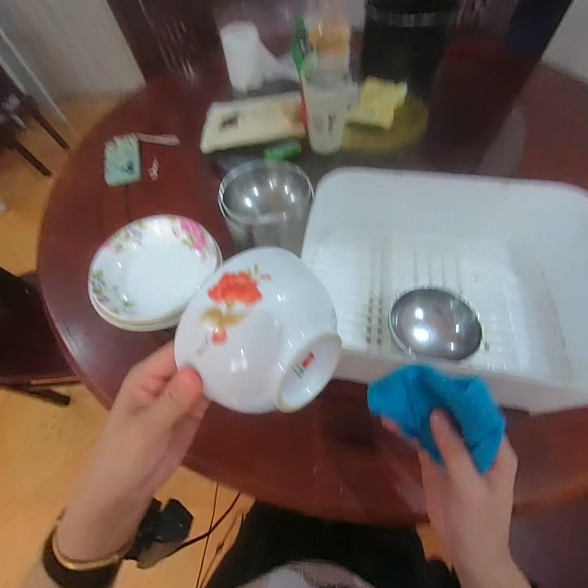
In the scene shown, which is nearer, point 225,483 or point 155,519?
point 155,519

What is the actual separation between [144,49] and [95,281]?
44.16 inches

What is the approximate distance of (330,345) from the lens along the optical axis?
0.679ft

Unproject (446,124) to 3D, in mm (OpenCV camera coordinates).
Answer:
(714, -793, 1347)

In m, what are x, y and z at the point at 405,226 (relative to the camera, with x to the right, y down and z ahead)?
(0.205, -0.124, 0.527)

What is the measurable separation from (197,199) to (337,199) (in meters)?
0.315

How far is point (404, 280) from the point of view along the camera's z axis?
485mm

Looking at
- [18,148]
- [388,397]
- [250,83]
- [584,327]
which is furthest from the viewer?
[18,148]

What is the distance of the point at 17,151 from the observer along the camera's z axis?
1.977 metres

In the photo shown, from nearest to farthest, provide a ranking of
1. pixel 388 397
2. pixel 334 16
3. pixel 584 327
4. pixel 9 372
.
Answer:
1. pixel 388 397
2. pixel 584 327
3. pixel 334 16
4. pixel 9 372

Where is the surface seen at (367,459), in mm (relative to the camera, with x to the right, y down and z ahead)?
(97, 217, 377)

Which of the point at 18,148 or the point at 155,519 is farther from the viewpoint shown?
the point at 18,148

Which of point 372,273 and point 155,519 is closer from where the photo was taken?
point 155,519

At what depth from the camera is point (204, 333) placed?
0.175 m

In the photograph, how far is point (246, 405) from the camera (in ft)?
0.644

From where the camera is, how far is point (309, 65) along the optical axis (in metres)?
0.584

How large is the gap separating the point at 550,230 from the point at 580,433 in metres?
0.270

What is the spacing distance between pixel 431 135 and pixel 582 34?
0.596 meters

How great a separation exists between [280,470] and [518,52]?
1.924 meters

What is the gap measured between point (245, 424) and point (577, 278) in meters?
0.481

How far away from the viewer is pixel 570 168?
825 mm

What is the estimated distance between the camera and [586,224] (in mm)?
367

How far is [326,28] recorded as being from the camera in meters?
0.687
